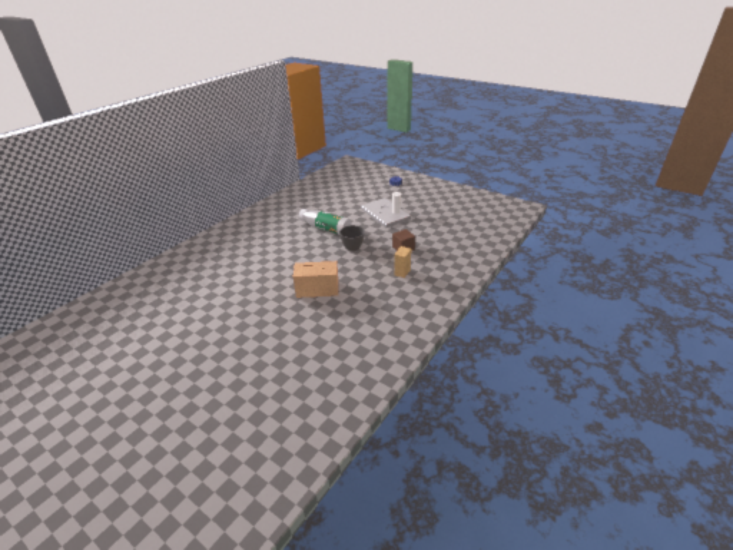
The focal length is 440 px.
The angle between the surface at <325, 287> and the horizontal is 90 degrees.
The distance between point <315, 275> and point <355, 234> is 22 cm.
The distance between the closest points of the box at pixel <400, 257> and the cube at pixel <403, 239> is 5 cm.
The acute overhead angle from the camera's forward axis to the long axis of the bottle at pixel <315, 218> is 58 degrees.
